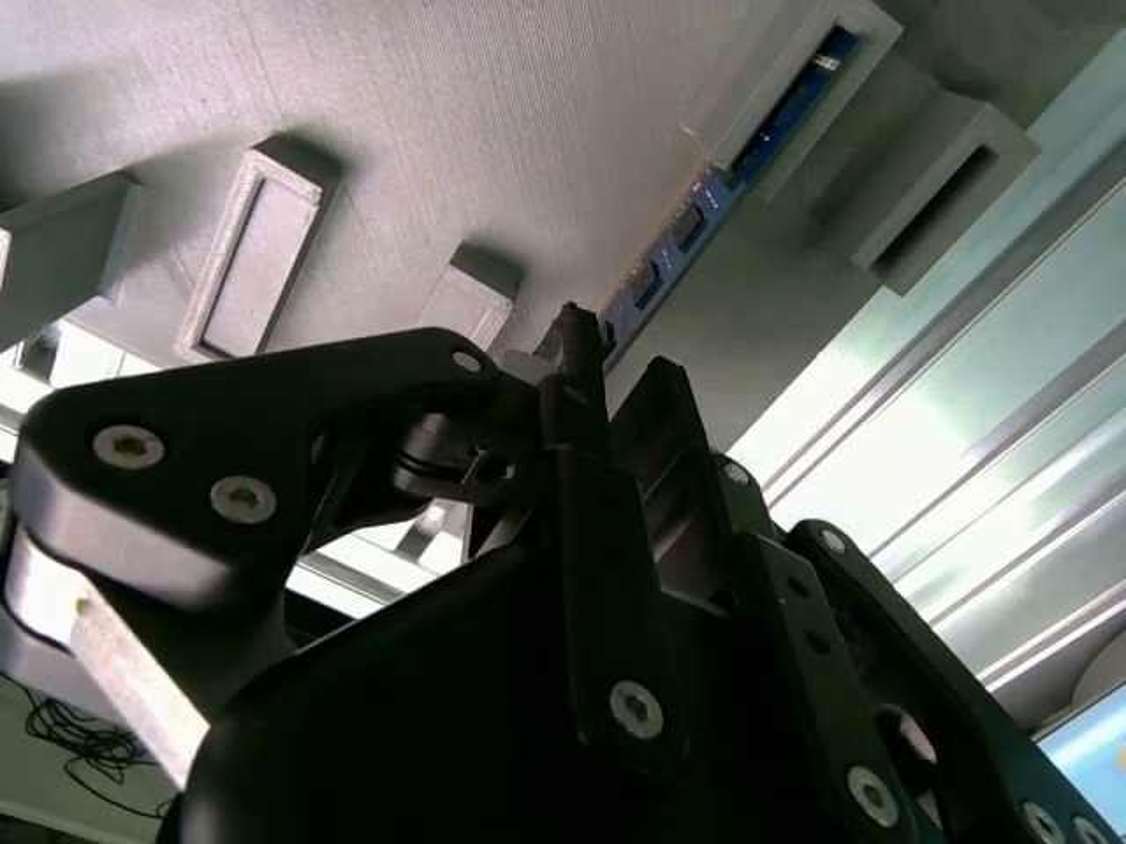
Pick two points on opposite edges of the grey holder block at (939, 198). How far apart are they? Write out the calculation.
Real size ≈ 2.3 cm
Opposite edges: (887, 152), (970, 226)
Apparent size = √((970 - 887)² + (226 - 152)²) = 111 px
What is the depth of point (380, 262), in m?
0.165
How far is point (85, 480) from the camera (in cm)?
6.5
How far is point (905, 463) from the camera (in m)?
0.197
